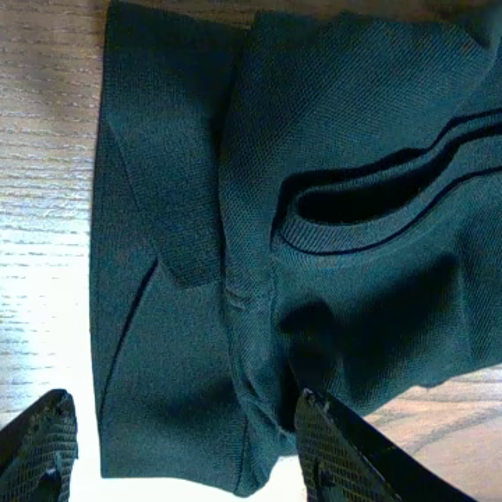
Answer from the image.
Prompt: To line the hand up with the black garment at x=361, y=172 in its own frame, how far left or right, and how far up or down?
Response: Right: 6.1 centimeters, up: 2.8 centimeters.

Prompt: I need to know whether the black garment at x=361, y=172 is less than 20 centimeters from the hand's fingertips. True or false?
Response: True.

